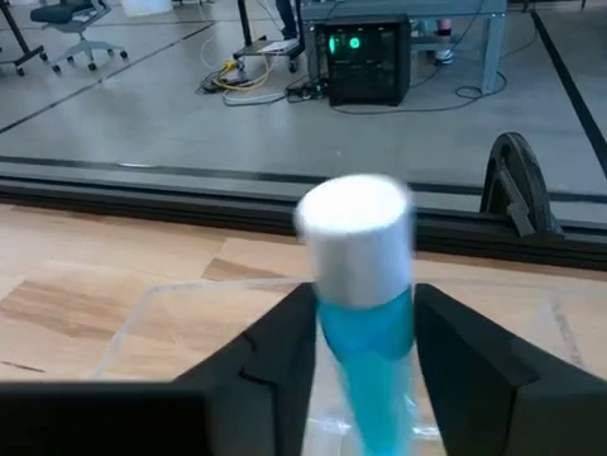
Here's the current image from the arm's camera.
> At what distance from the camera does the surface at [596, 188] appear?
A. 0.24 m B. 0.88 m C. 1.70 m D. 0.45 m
C.
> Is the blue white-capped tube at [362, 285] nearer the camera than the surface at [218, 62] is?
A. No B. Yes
B.
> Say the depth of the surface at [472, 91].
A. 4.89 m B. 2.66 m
B.
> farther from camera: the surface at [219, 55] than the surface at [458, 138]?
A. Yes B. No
A.
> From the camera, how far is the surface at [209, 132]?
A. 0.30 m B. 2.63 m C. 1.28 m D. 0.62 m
B.
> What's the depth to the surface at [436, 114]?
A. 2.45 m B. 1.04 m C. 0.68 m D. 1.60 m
A.
